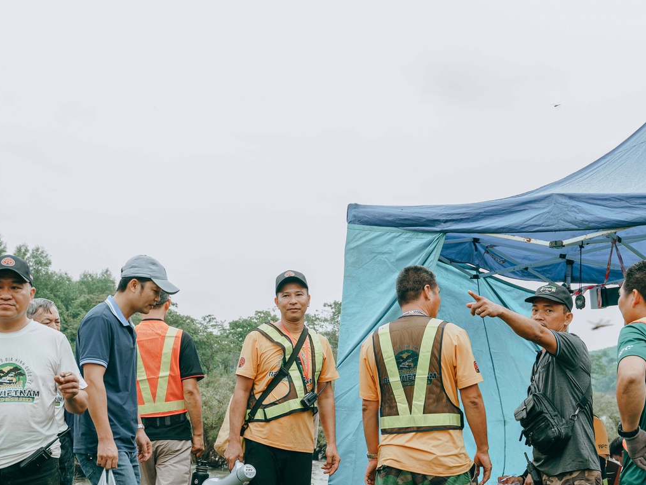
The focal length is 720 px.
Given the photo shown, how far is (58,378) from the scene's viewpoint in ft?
10.1

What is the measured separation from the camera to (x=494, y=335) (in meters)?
6.72

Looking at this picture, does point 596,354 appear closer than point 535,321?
No

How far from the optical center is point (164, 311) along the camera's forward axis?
4.65 metres

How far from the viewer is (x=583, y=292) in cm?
736

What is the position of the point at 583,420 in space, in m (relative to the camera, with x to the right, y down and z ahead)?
(1.34, 0.92, 3.63)

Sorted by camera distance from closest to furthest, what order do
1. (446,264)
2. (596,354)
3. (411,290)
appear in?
(411,290) < (446,264) < (596,354)

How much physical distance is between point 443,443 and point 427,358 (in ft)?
1.33

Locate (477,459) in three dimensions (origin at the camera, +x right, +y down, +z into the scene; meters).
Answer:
(0.77, 1.09, 3.50)

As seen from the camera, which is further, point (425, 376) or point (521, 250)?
point (521, 250)

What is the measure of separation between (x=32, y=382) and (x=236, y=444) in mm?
1276

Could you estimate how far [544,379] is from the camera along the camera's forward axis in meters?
3.70

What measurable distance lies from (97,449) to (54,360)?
2.08 feet

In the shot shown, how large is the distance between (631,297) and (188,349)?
2.62 m

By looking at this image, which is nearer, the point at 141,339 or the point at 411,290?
the point at 411,290

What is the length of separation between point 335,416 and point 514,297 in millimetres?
2951

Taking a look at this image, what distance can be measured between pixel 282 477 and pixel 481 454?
116cm

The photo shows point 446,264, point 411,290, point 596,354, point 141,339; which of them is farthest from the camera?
point 596,354

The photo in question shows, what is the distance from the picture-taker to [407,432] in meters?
3.37

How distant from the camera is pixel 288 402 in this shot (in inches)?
156

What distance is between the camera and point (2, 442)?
2984 mm

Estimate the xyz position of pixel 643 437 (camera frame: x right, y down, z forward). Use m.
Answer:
(1.34, 0.81, 2.93)

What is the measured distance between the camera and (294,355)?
405cm
